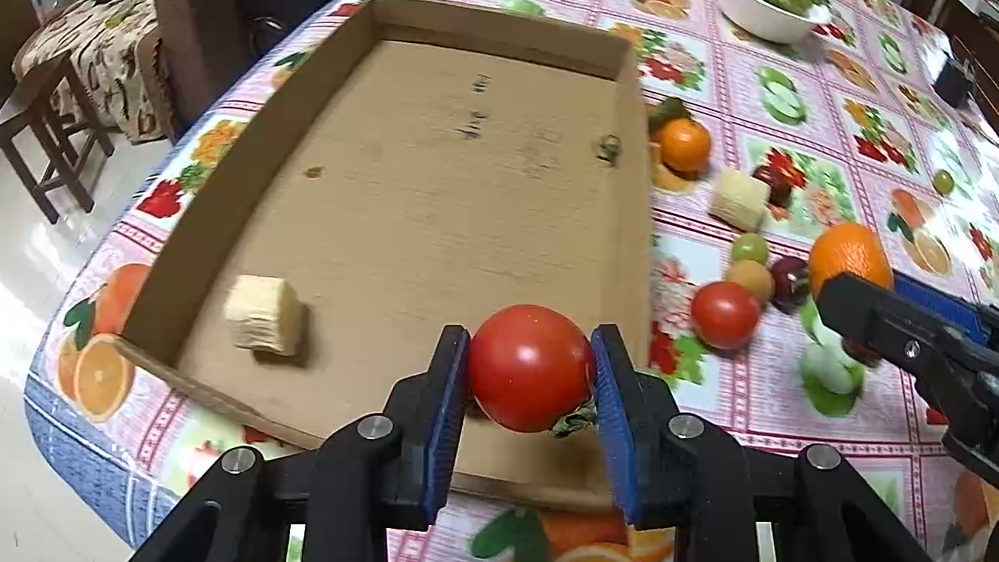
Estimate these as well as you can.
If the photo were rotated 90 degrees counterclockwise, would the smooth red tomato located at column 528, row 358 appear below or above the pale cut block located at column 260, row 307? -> above
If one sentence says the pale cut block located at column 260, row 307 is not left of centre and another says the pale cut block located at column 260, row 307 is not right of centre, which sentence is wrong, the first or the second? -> the first
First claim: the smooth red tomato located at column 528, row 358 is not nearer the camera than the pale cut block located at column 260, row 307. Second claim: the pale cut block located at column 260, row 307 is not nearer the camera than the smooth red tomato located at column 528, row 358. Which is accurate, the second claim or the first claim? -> the second claim
